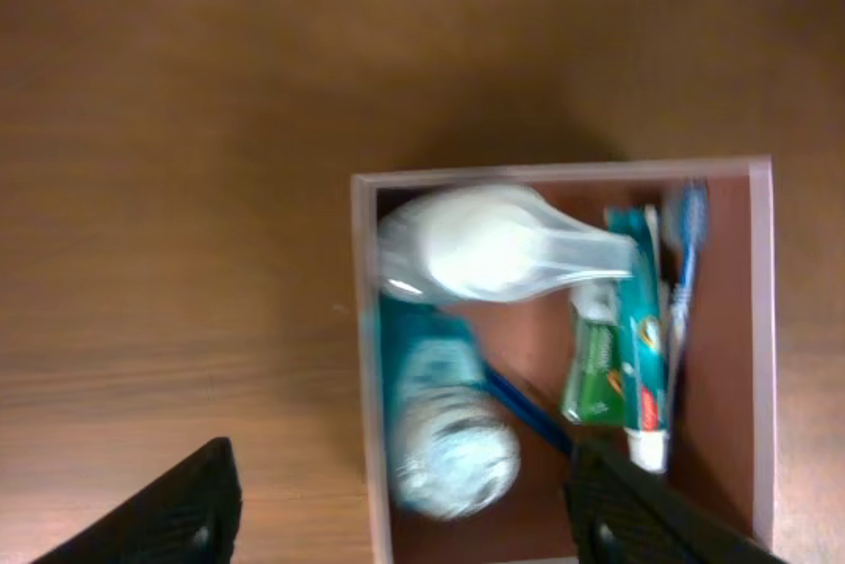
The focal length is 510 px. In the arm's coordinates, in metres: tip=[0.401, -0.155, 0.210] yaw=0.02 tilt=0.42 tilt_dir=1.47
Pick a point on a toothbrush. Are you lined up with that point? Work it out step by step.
Toothbrush: at (686, 209)
Spot straight below the gripper: (392, 361)
Offset right in the image: about 0.161 m
Offset up in the image: about 0.069 m
Image right, in the arm's axes = (cos(yaw), sin(yaw)) = (cos(0.02), sin(0.02)) = (1.000, 0.020)
Image up, in the arm's axes = (-sin(yaw), cos(yaw)) = (-0.020, 1.000)
Move = offset right * image right + offset up * image up = 0.161 * (1.000, 0.020) + 0.069 * (-0.020, 1.000) = (0.160, 0.072) m
New position = tip + move = (0.401, -0.155) + (0.160, 0.072) = (0.561, -0.083) m
Distance to move = sqrt(0.160^2 + 0.072^2) = 0.175 m
Lined up (within 0.02 m)? 0.175 >= 0.02, so no
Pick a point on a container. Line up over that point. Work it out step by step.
Container: at (722, 472)
Spot straight below the gripper: (392, 361)
Offset right in the image: about 0.186 m
Offset up in the image: about -0.077 m
Image right, in the arm's axes = (cos(yaw), sin(yaw)) = (cos(0.02), sin(0.02)) = (1.000, 0.020)
Image up, in the arm's axes = (-sin(yaw), cos(yaw)) = (-0.020, 1.000)
Move = offset right * image right + offset up * image up = 0.186 * (1.000, 0.020) + (-0.077) * (-0.020, 1.000) = (0.188, -0.073) m
New position = tip + move = (0.401, -0.155) + (0.188, -0.073) = (0.589, -0.228) m
Distance to move = sqrt(0.188^2 + (-0.073)^2) = 0.202 m
Already lined up (within 0.02 m)? 0.202 >= 0.02, so no
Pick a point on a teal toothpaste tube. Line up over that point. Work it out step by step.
Teal toothpaste tube: at (645, 381)
Spot straight below the gripper: (392, 361)
Offset right in the image: about 0.142 m
Offset up in the image: about -0.026 m
Image right, in the arm's axes = (cos(yaw), sin(yaw)) = (cos(0.02), sin(0.02)) = (1.000, 0.020)
Image up, in the arm's axes = (-sin(yaw), cos(yaw)) = (-0.020, 1.000)
Move = offset right * image right + offset up * image up = 0.142 * (1.000, 0.020) + (-0.026) * (-0.020, 1.000) = (0.143, -0.023) m
New position = tip + move = (0.401, -0.155) + (0.143, -0.023) = (0.544, -0.178) m
Distance to move = sqrt(0.143^2 + (-0.023)^2) = 0.145 m
Already lined up (within 0.02 m)? 0.145 >= 0.02, so no
